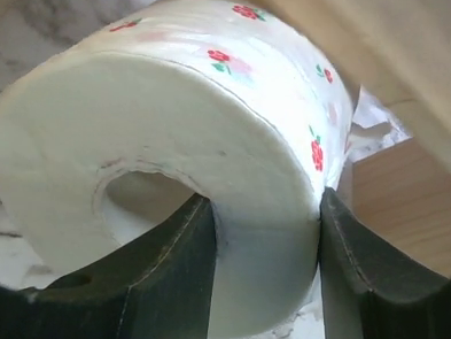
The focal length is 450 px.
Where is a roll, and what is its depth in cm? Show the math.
Location: (199, 95)
Endpoints: (28, 76), (319, 197)
Size in the image = sqrt((319 - 28)^2 + (197 - 76)^2) = 315 px
Physical size: about 8.2 cm
Depth = focal length * physical size / size in the image = 450 * 8.2 / 315 = 11.7 cm
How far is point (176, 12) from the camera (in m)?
0.14
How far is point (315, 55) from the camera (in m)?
0.17
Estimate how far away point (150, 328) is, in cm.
7.0
